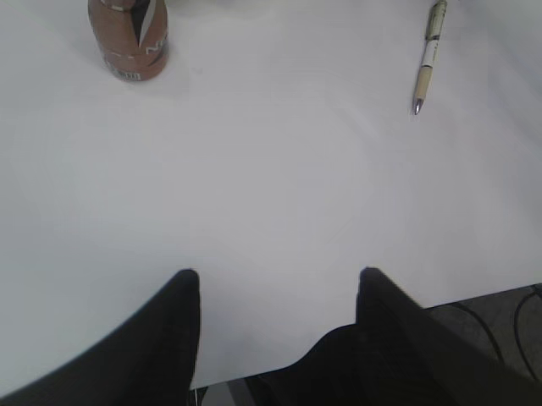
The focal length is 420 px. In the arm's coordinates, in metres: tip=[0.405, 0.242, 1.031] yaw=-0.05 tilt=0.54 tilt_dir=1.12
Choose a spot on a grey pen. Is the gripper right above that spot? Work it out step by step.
Grey pen: at (434, 31)
Where the gripper would land: (208, 261)
Gap right in the picture ≈ 0.240 m
Gap up in the picture ≈ 0.249 m
Picture right, in the arm's axes = (cos(yaw), sin(yaw)) = (cos(-0.05), sin(-0.05)) = (0.999, -0.050)
Picture up, in the arm's axes = (-sin(yaw), cos(yaw)) = (0.050, 0.999)
Move = gap right × picture right + gap up × picture up = 0.240 × (0.999, -0.050) + 0.249 × (0.050, 0.999) = (0.252, 0.237) m
New position = tip + move = (0.405, 0.242) + (0.252, 0.237) = (0.657, 0.479) m
Length of the move = √(0.252² + 0.237²) = 0.346 m
Lined up (within 0.02 m)? 0.346 ≥ 0.02, so no
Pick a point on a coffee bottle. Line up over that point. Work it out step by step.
Coffee bottle: at (130, 27)
Where the gripper would land: (208, 261)
Gap right in the picture ≈ -0.064 m
Gap up in the picture ≈ 0.167 m
Picture right, in the arm's axes = (cos(yaw), sin(yaw)) = (cos(-0.05), sin(-0.05)) = (0.999, -0.050)
Picture up, in the arm's axes = (-sin(yaw), cos(yaw)) = (0.050, 0.999)
Move = gap right × picture right + gap up × picture up = -0.064 × (0.999, -0.050) + 0.167 × (0.050, 0.999) = (-0.056, 0.170) m
New position = tip + move = (0.405, 0.242) + (-0.056, 0.170) = (0.349, 0.412) m
Length of the move = √((-0.056)² + 0.170²) = 0.179 m
Lined up to begin with (within 0.02 m)? 0.179 ≥ 0.02, so no
